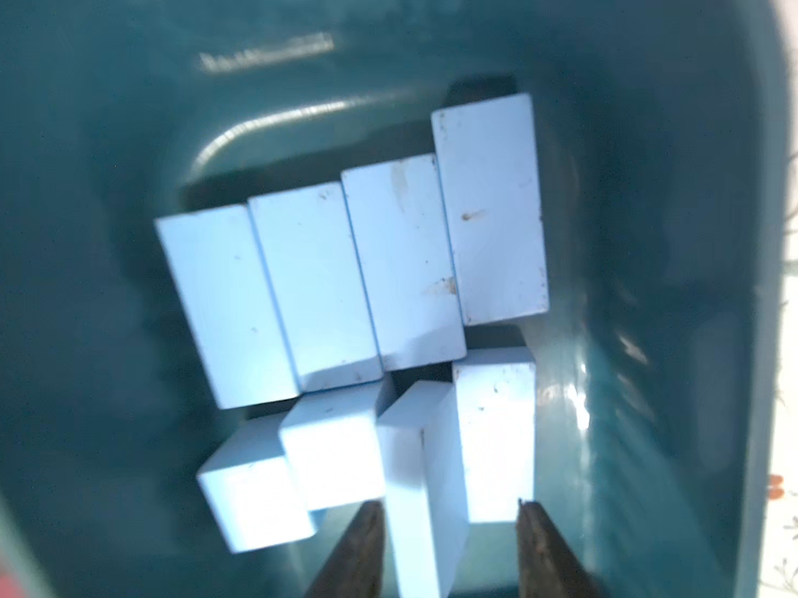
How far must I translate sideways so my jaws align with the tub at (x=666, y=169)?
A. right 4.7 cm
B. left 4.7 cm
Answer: A.
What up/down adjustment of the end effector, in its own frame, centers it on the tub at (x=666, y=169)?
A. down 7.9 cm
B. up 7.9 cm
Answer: B.
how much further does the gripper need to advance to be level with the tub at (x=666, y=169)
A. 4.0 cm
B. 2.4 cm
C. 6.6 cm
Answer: B.
